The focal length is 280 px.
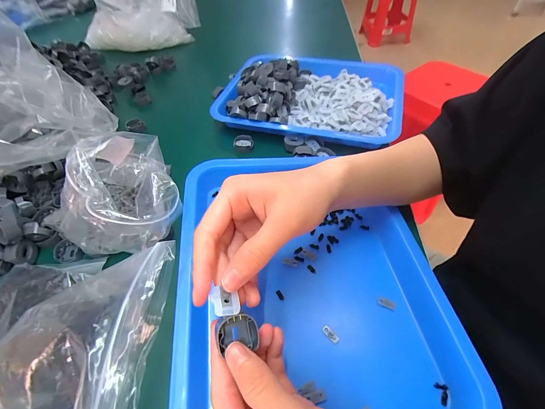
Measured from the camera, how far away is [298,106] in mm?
444

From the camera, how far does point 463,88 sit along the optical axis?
3.241 ft

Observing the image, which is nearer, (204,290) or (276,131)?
(204,290)

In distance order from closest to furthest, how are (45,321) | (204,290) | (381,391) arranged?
(204,290)
(45,321)
(381,391)

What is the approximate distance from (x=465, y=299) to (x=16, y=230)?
489 mm

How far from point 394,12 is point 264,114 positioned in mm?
2480

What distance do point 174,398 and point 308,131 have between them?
32.7 cm

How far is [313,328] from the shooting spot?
0.790 ft

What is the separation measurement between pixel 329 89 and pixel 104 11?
55.6 cm

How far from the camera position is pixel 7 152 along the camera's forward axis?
0.33 meters

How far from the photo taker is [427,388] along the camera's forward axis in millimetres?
217

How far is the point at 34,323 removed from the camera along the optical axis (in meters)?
0.19

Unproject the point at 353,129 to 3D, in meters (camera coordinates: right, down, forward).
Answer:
(0.111, -0.104, 0.383)

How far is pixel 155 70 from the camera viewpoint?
0.58 meters

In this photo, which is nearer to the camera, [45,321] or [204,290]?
[204,290]

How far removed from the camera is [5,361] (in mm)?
184

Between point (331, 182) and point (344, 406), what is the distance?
0.17 meters

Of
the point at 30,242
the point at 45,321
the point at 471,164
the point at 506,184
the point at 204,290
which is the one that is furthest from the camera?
the point at 30,242

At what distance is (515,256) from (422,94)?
0.94 metres

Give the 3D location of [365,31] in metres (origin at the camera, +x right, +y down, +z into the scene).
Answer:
(0.807, -1.511, 2.421)

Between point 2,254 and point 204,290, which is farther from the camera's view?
point 2,254

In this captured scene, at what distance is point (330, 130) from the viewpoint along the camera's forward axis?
38.5 cm

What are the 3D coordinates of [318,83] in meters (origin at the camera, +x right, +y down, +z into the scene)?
(0.076, -0.202, 0.461)
